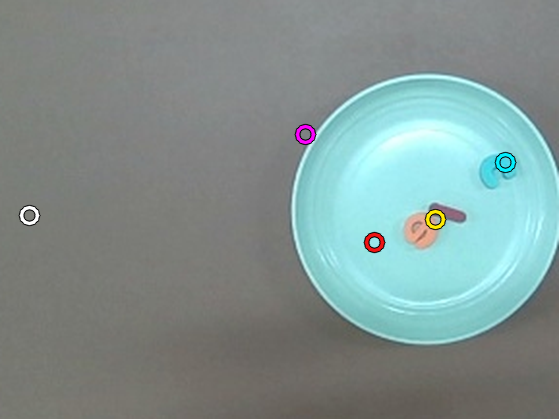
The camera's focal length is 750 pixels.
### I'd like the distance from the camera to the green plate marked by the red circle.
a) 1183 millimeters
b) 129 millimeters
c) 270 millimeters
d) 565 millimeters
d

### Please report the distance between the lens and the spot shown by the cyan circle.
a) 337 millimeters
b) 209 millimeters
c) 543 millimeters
c

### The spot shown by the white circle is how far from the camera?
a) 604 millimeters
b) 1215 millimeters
a

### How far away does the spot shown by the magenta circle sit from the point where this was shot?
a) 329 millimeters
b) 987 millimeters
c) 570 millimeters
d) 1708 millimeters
c

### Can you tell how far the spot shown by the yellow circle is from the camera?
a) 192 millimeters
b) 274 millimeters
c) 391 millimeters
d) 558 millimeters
d

